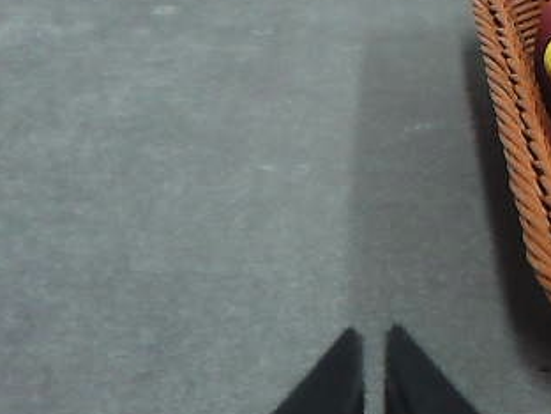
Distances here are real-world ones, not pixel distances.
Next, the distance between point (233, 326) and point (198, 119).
0.151 m
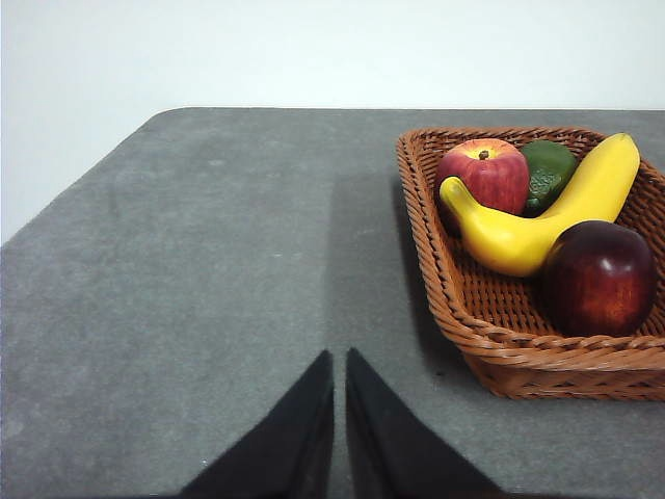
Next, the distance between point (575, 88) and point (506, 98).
0.097 m
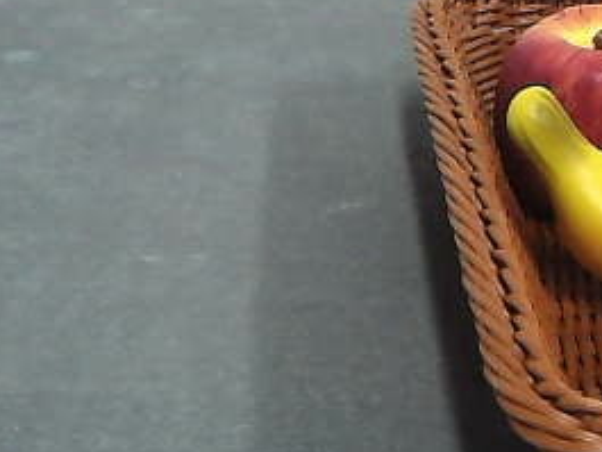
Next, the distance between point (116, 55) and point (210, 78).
0.058 m
